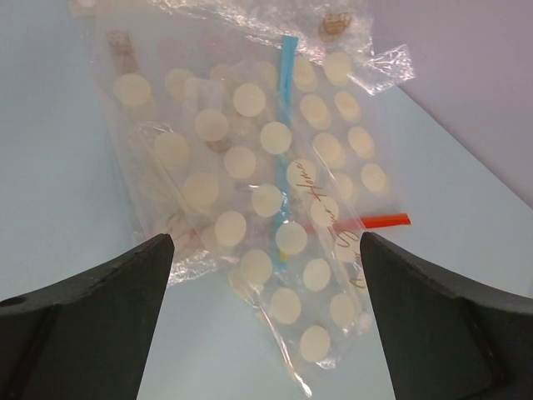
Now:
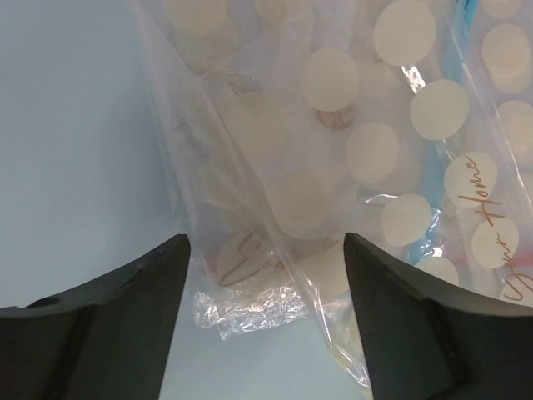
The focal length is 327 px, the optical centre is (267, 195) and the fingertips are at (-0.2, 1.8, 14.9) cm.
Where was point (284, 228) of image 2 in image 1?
[194, 208]
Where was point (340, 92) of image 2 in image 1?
[217, 130]
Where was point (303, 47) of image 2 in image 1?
[196, 109]
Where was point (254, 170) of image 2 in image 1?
[173, 176]
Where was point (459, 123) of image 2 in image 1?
[288, 144]
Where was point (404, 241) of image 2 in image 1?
[269, 213]
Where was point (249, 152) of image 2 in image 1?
[169, 166]
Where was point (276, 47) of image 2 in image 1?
[180, 110]
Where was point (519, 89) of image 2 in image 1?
[325, 127]
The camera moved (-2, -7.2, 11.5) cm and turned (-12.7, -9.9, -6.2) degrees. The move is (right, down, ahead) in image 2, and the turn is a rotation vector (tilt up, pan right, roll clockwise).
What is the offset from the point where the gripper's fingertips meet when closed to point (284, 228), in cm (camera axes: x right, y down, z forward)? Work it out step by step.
Same point in image 1: (194, 208)
Lens distortion: small
With the camera's turn undone = (194, 208) rotated by (12.7, 9.9, 6.2) degrees = (254, 130)
Disparity in y = 130 - 228 = -98 px
Pixels from centre = 130 - 195 = -65 px
Depth = (focal length × move down - pixels from centre × move ahead) / disparity = (327 × (-7.2) - (-65) × 11.5) / (-98) = (-2354.4 - (-747.5)) / (-98) = -1606.9 / (-98) = 16.4 cm
Right of the camera = (x - centre x) × depth / focal length = (284 - 267) × 16.4 / 327 = 0.9 cm
Down from the camera = (y - centre y) × depth / focal length = (228 - 195) × 16.4 / 327 = 1.7 cm
Offset = (right, down, depth) - fingertips = (0.9, 1.7, 16.4) - (-0.2, 1.8, 14.9) = (1.1, -0.1, 1.5) cm
Between the fingers? maybe
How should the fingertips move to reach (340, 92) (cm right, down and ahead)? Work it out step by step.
Same point in image 1: (217, 130)
Lens distortion: small
With the camera's turn undone = (217, 130) rotated by (12.7, 9.9, 6.2) degrees = (284, 49)
Disparity in x = 284 - 340 = -56 px
Pixels from centre = 284 - 267 = 17 px
Depth = (focal length × move right - pixels from centre × move ahead) / disparity = (327 × (-2) - 17 × 11.5) / (-56) = (-654 - 195.5) / (-56) = -849.5 / (-56) = 15.2 cm
Right of the camera = (x - centre x) × depth / focal length = (340 - 267) × 15.2 / 327 = 3.4 cm
Down from the camera = (y - centre y) × depth / focal length = (92 - 195) × 15.2 / 327 = -4.8 cm
Offset = (right, down, depth) - fingertips = (3.4, -4.8, 15.2) - (-0.2, 1.8, 14.9) = (3.6, -6.6, 0.3) cm
Between the fingers? no
